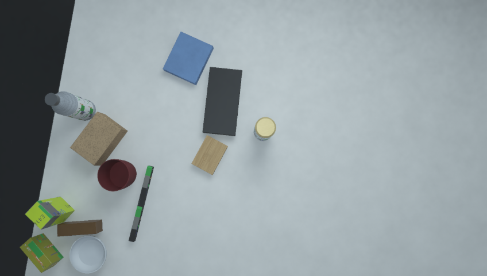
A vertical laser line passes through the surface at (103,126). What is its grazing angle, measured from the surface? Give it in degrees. 90°
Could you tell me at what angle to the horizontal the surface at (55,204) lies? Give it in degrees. 90°
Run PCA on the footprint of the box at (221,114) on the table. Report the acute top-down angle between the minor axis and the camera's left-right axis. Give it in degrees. 8°
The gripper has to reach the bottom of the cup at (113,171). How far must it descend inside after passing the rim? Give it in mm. 68 mm
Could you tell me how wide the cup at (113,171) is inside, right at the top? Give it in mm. 82 mm
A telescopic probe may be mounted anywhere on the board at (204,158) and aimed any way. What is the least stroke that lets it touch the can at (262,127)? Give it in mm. 81 mm
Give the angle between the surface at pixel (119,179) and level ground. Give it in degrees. 0°
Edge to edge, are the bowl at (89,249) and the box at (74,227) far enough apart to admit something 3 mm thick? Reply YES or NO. YES
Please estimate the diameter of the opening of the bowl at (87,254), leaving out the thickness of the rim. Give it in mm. 96 mm
